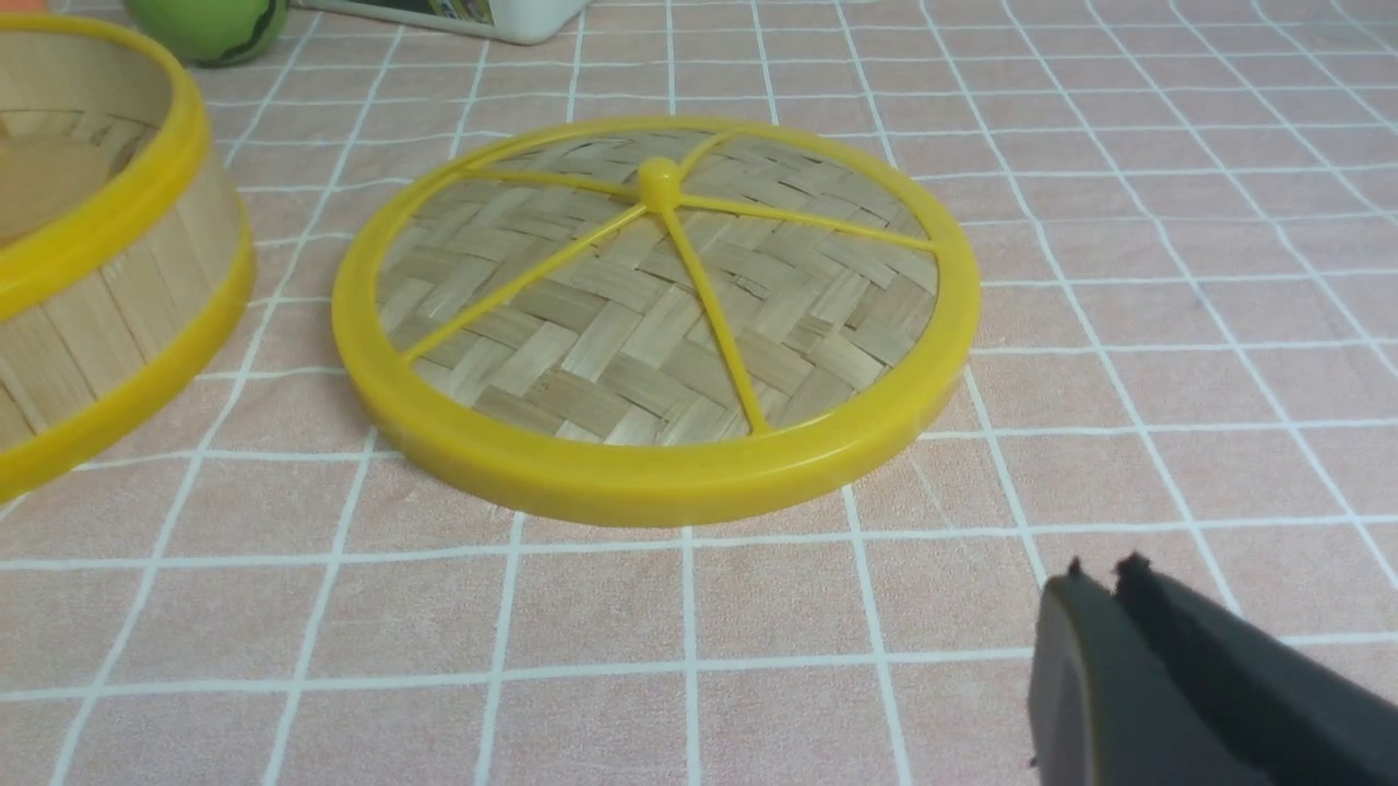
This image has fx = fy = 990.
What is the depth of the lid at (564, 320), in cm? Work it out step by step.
Real span ≈ 21.1 cm
Endpoints: (335, 320), (974, 320)
Span in pixels = 974 - 335 = 639 px
Distance from the camera = focal length * real span / span in pixels = 990 * 21.1 / 639 = 32.7 cm
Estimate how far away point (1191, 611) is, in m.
0.104
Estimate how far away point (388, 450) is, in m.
0.315
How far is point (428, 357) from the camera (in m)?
0.312
